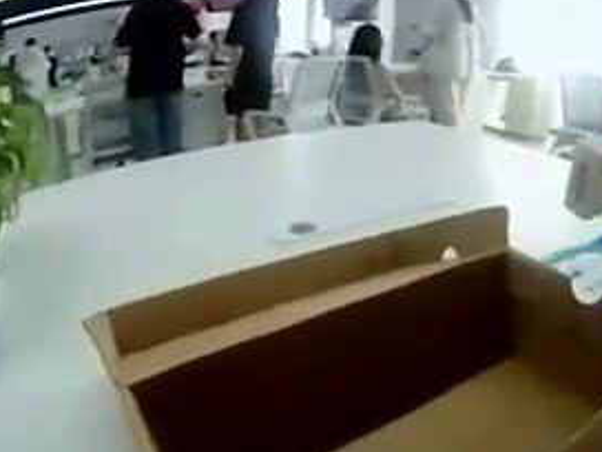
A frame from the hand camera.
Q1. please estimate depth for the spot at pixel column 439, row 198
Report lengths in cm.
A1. 71 cm

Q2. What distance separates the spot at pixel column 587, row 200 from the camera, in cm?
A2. 31 cm

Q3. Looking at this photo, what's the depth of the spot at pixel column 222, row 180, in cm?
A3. 86 cm

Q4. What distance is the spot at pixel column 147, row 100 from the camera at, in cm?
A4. 267 cm

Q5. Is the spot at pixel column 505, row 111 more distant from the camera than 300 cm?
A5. Yes

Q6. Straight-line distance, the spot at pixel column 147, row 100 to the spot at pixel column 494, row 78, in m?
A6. 3.46 m

